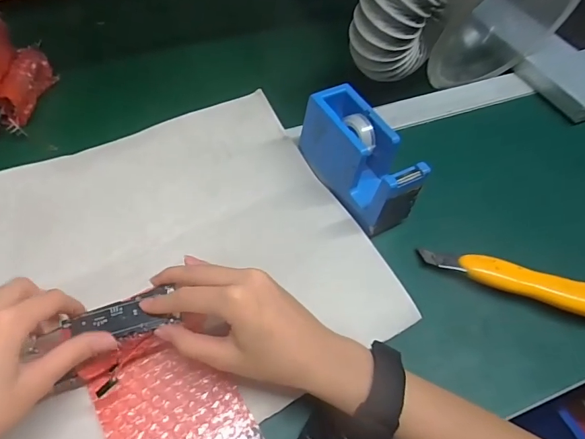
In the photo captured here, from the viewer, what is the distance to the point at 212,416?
0.301 meters

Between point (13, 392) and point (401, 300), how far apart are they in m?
0.285

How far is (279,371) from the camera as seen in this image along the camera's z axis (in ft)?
0.911

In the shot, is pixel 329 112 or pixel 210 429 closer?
pixel 210 429

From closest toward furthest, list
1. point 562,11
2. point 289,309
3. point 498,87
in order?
point 289,309
point 562,11
point 498,87

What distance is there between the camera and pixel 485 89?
1.868 feet

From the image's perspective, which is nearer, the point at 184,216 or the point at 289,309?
the point at 289,309

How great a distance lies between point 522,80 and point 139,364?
1.871ft

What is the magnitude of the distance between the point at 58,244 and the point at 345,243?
0.263 metres

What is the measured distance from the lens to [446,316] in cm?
37.6

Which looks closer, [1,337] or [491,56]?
[1,337]

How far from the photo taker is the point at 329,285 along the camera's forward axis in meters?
0.362

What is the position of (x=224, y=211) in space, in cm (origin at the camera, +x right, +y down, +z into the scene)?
(-6.7, -0.8, 41.1)

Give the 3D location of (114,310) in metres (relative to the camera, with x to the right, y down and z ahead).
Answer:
(-0.131, 0.067, 0.302)

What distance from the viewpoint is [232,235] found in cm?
39.7

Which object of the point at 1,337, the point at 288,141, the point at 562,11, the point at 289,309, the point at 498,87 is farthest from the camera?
the point at 498,87

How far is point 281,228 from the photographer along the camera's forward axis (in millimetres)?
402

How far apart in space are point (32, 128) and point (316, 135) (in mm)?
324

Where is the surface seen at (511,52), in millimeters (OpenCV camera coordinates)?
(280, -215, 574)

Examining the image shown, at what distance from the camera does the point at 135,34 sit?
1.909ft

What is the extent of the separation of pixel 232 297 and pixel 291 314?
0.043 metres

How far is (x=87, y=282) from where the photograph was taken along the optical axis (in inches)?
14.18

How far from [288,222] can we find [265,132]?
116 mm
